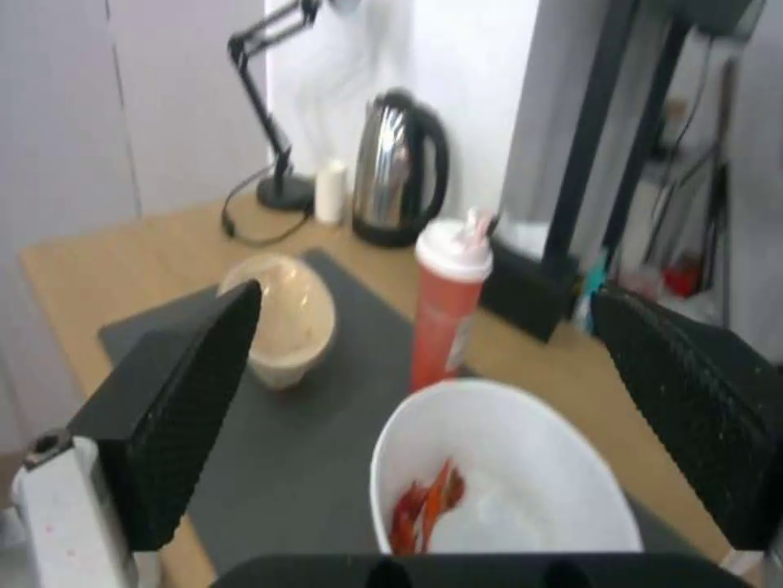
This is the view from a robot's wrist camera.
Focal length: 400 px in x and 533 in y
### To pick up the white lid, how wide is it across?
8.0 centimetres

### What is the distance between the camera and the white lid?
43.8 centimetres

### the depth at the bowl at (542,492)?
42.5 centimetres

